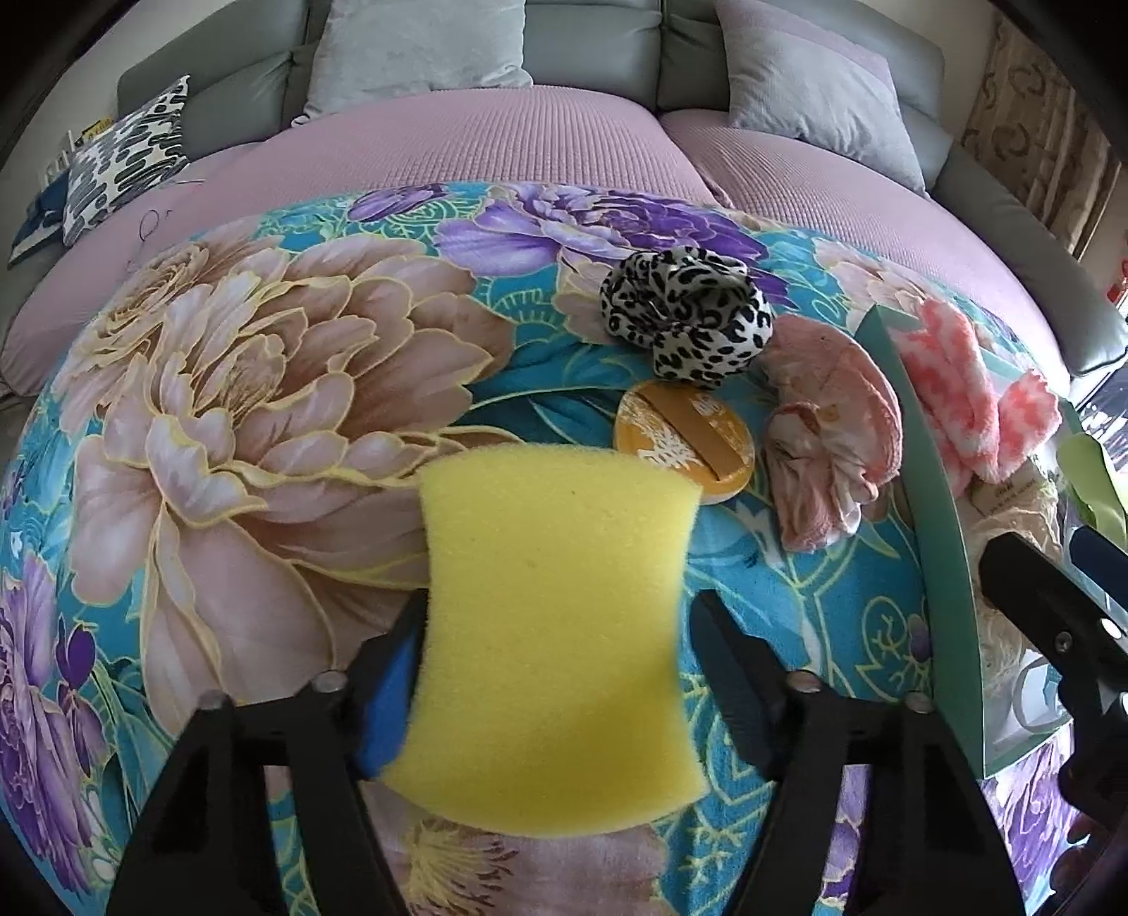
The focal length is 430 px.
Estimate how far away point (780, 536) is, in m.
0.141
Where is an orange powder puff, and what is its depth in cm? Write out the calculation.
Position in the image: (682, 438)
Endpoints: (622, 397), (752, 476)
Size in the image = sqrt((752 - 622)^2 + (476 - 397)^2) = 152 px
Real size: about 5.2 cm
Depth = focal length * real size / size in the image = 430 * 5.2 / 152 = 14.7 cm
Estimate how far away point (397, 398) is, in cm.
15.6
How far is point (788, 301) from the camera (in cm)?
20.5
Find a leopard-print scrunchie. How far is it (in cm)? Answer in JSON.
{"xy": [682, 309], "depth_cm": 13.3}
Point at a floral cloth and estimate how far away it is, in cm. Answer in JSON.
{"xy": [233, 422], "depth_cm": 14.8}
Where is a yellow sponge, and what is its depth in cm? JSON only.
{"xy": [557, 634], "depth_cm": 9.2}
